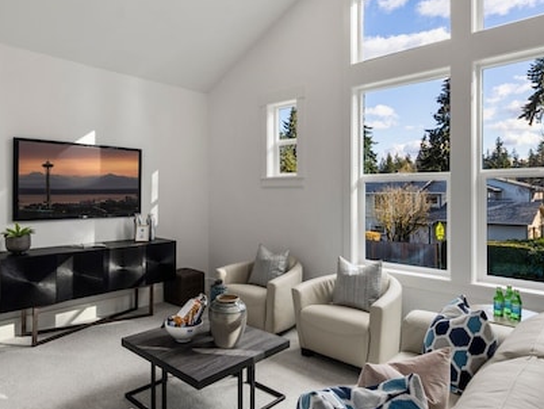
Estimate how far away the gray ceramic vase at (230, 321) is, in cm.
242.6
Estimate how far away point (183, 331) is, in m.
2.475
